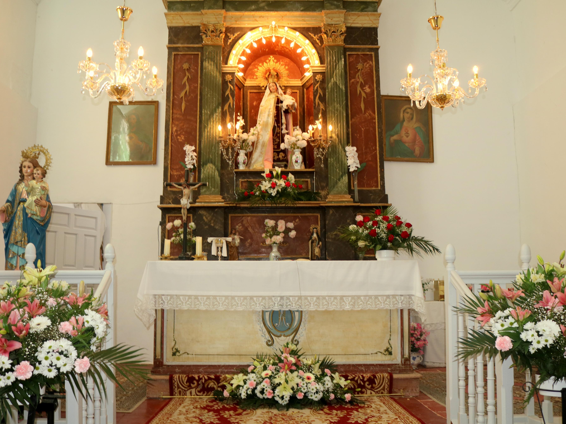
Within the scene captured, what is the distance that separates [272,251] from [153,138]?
381 centimetres

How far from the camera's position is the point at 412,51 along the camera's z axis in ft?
30.6

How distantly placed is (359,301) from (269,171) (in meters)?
3.15

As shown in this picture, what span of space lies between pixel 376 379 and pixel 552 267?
272cm

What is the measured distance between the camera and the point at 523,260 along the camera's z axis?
4.65 metres

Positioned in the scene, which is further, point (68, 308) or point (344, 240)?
point (344, 240)

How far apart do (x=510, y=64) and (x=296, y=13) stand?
13.5 ft

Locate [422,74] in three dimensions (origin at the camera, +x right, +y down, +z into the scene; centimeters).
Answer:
(252, -249, 936)

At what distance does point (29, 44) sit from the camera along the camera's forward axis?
9187 mm

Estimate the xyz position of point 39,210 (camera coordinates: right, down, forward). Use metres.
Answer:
(-2.98, -0.02, 6.33)

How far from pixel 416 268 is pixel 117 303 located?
574cm

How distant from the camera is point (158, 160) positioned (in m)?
9.07

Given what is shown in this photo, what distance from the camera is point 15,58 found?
8.80 m

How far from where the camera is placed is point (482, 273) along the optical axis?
14.6 ft

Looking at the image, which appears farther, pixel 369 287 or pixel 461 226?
pixel 461 226

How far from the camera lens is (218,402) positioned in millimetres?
5192

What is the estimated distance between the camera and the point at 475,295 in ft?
12.2

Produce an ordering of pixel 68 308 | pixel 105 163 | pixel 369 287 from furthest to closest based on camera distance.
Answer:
pixel 105 163 > pixel 369 287 > pixel 68 308

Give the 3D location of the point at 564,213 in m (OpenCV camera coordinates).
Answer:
(4.32, 0.02, 7.93)

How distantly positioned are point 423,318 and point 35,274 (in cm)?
367

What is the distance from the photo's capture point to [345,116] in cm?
821

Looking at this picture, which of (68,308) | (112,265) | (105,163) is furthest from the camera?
(105,163)
